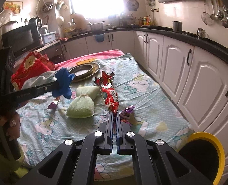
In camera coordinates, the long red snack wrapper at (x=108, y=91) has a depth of 5.9 in.
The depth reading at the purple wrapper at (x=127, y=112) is 8.7 in.
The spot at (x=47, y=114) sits 10.8 in from the camera.
